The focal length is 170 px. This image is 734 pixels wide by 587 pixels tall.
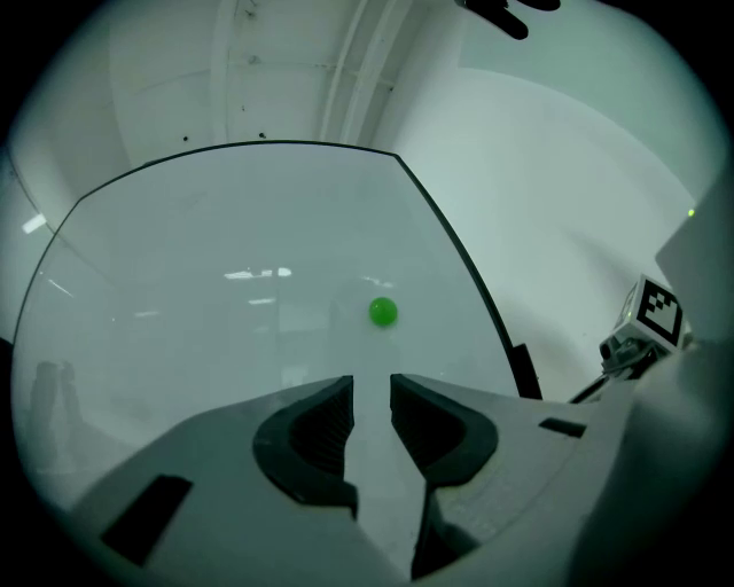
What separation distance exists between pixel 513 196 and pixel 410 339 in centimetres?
76.7

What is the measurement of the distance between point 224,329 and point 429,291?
232mm

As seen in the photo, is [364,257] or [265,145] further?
[265,145]

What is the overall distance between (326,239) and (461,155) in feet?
3.234

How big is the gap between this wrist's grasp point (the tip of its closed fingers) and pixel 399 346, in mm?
65

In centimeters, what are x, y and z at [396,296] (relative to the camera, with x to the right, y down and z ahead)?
(3.3, 0.4, 19.8)

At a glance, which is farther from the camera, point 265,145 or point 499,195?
point 499,195

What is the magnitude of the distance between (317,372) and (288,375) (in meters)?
0.025

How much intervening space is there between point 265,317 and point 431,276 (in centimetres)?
20.6

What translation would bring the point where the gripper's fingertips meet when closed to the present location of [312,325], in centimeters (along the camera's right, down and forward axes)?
(-6.0, -2.2, 4.9)

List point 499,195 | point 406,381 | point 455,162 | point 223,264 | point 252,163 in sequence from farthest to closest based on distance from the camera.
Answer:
point 455,162
point 499,195
point 252,163
point 223,264
point 406,381

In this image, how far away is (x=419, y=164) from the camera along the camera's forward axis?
1055 millimetres

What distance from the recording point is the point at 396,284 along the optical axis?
0.206 m

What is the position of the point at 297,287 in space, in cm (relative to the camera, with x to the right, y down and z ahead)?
(-7.3, -0.6, 17.4)

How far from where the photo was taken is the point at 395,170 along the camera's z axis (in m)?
0.380

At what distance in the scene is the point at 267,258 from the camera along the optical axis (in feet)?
0.592

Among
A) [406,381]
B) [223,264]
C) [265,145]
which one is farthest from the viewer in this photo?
[265,145]

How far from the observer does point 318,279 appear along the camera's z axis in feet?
0.605

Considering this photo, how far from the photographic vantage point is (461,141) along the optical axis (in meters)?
0.677

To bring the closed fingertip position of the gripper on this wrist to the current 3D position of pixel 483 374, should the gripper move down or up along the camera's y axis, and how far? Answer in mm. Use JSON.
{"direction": "down", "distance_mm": 46}

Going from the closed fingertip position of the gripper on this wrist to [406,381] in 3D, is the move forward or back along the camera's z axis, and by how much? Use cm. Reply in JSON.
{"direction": "back", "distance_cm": 1.9}

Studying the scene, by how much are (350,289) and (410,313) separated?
72mm

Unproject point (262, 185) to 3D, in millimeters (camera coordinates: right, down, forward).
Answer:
(-181, -184, 241)

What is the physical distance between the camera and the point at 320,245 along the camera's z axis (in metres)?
0.207

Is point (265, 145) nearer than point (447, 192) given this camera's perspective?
Yes

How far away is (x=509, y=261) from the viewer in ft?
1.907

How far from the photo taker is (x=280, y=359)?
0.137 meters
